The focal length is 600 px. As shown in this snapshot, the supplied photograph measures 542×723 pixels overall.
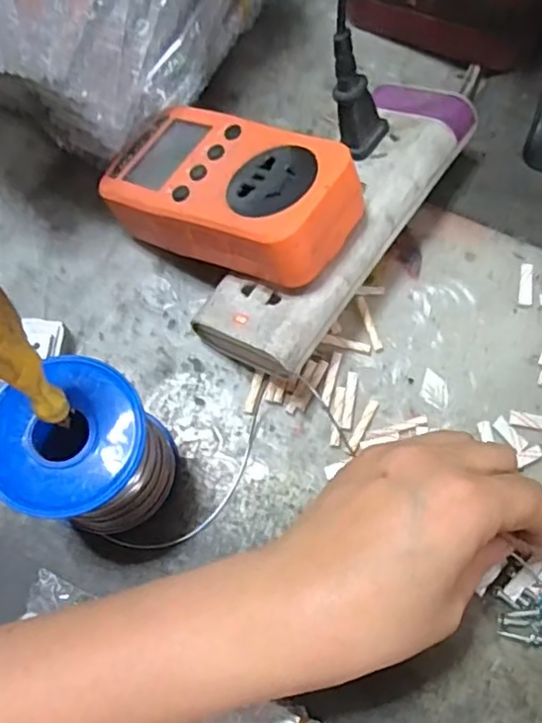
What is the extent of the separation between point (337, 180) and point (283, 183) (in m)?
0.02

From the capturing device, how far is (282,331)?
27.4cm

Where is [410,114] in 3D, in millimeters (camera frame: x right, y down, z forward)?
(73, -124, 327)

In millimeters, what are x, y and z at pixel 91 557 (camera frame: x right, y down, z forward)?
(-85, 94, 279)

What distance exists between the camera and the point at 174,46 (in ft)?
1.12

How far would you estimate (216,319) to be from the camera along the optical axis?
11.55 inches

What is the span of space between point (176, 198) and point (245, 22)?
153mm

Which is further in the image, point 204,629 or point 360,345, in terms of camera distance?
point 360,345

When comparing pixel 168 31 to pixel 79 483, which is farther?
pixel 168 31

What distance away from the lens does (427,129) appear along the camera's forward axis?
12.41 inches

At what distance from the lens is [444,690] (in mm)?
242

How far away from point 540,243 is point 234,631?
26.2 centimetres

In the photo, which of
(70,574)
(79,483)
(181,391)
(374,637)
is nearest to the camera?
(374,637)

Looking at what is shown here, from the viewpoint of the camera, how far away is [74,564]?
0.28 metres

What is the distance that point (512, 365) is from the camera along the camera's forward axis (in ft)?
0.99

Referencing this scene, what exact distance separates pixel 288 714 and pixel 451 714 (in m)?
0.07

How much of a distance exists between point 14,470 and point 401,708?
19.1 centimetres

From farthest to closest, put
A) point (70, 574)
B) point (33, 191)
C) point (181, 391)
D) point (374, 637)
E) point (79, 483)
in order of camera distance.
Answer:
point (33, 191) > point (181, 391) > point (70, 574) > point (79, 483) > point (374, 637)

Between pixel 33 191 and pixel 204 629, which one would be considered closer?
pixel 204 629

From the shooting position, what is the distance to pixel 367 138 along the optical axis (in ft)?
1.04

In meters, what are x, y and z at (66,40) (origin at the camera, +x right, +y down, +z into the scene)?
(-0.089, -0.138, 0.294)

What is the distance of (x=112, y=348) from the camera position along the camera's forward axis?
0.32 meters

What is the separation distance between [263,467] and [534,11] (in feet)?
0.95
